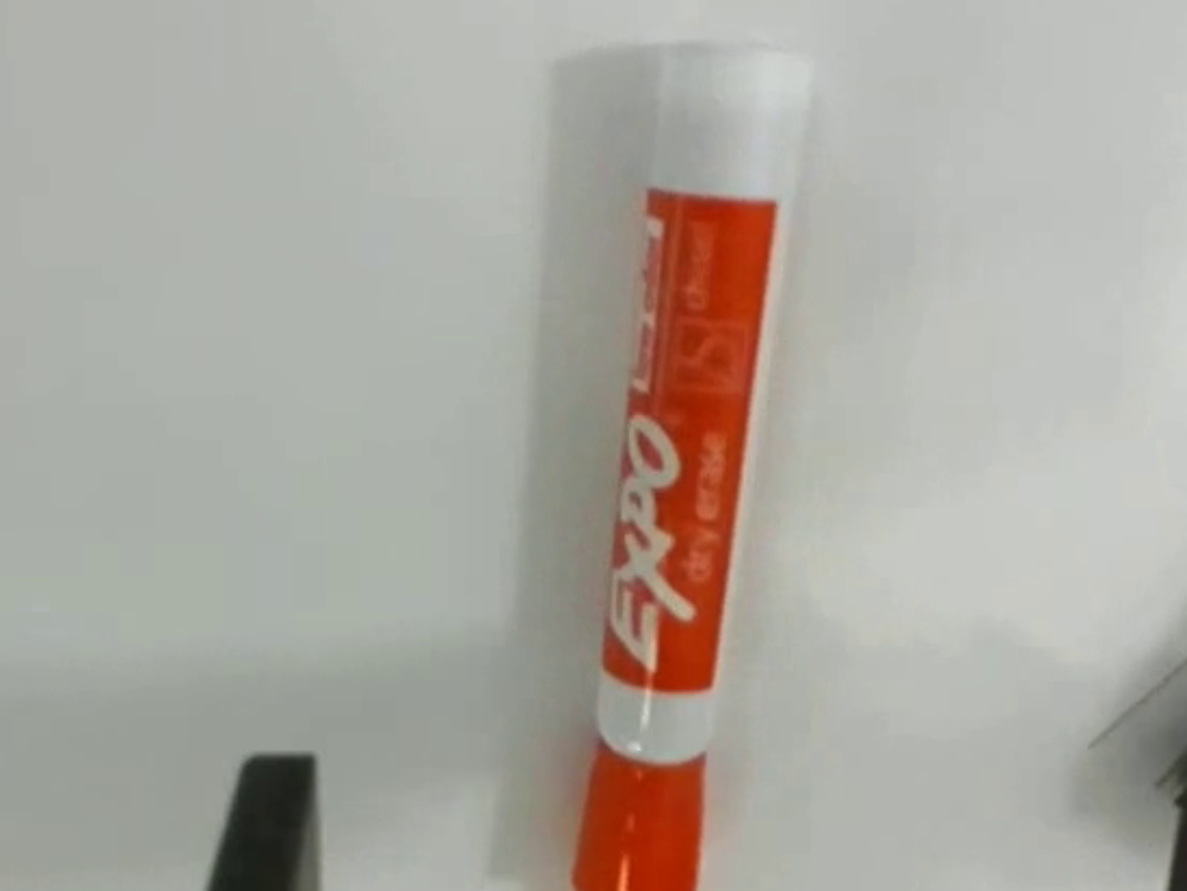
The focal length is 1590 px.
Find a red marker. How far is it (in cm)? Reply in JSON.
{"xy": [690, 437], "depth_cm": 19.5}
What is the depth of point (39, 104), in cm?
20.0
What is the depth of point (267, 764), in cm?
15.1
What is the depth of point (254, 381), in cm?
21.4
